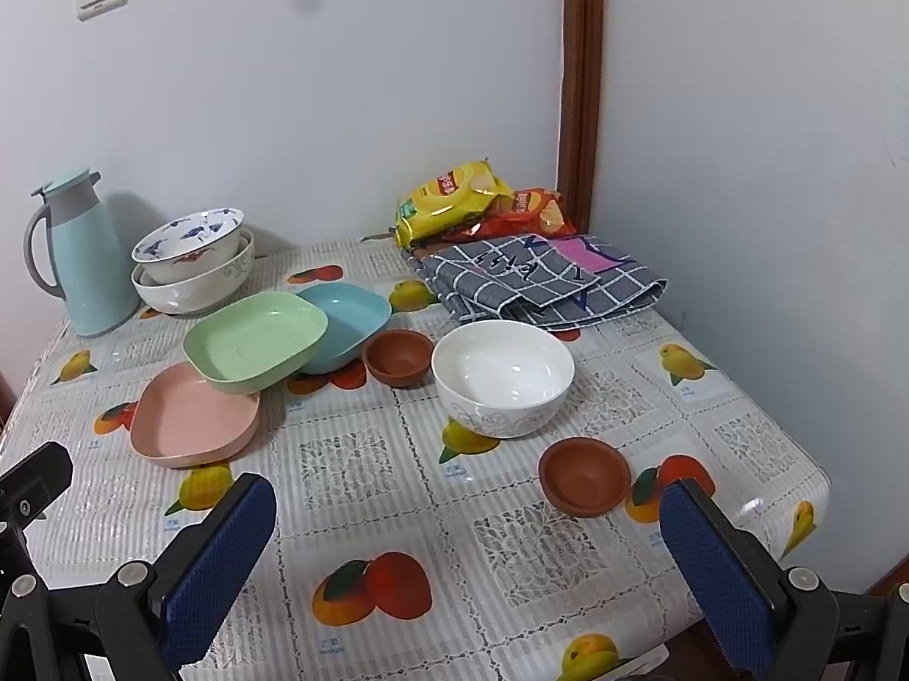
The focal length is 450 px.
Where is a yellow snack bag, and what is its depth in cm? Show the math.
Location: (461, 195)
Opposite edges: (395, 227), (495, 177)
Size in the image = √((495 − 395)² + (227 − 177)²) = 112 px
Actual size ≈ 16.7 cm
Distance = focal length × actual size / size in the image = 450 × 16.7 / 112 = 67.1 cm
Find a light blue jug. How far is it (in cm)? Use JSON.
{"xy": [90, 261], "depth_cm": 47.0}
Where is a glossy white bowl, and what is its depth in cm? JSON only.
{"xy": [502, 374], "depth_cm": 43.7}
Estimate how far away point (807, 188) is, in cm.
40.3
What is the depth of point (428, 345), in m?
0.455
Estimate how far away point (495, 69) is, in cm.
68.8
